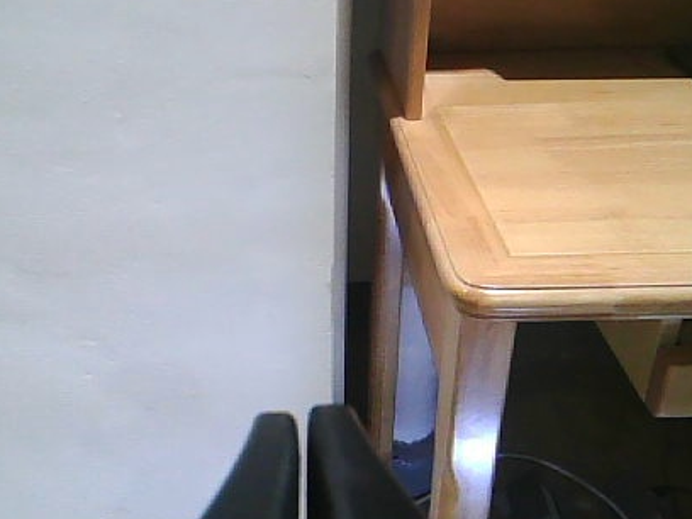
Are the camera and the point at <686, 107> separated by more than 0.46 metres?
Yep.
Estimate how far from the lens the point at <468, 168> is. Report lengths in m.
Approximately 0.687 metres.
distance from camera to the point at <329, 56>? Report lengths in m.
The point at <329, 56> sits about 0.743 metres away.
